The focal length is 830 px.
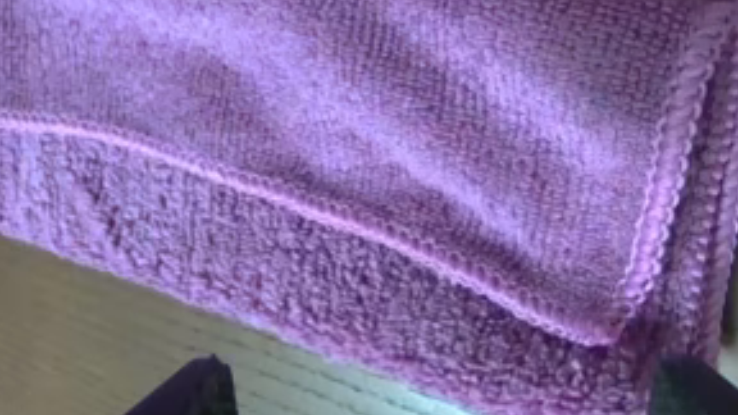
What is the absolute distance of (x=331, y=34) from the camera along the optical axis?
14.5 cm

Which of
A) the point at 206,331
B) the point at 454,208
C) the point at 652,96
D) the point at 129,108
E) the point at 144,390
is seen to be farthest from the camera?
the point at 144,390

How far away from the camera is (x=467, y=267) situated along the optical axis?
5.80 inches

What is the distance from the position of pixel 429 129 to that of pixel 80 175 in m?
0.101

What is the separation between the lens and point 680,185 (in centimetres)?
12.5

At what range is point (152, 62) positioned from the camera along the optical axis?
0.177 m

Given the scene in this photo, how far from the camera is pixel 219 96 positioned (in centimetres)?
17.0

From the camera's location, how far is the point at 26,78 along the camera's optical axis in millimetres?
196

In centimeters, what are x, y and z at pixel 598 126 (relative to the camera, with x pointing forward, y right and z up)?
(12.5, 3.5, 1.2)

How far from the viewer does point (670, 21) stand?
0.118 meters

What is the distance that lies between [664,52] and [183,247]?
11.6cm

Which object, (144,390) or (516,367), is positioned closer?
(516,367)

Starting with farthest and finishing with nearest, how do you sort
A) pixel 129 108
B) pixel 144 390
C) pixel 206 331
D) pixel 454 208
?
pixel 144 390, pixel 206 331, pixel 129 108, pixel 454 208

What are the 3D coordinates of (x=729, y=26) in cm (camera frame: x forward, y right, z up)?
(11.6, 5.3, 2.6)

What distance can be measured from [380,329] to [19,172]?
0.110 meters

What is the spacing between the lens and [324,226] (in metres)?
0.172

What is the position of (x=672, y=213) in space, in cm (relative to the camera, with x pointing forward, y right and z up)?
(12.6, 4.7, -0.1)

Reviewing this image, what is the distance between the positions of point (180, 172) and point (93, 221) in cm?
3.0

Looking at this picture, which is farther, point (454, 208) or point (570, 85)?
point (454, 208)

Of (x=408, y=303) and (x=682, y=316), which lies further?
(x=408, y=303)

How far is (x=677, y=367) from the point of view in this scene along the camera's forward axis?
0.294 feet
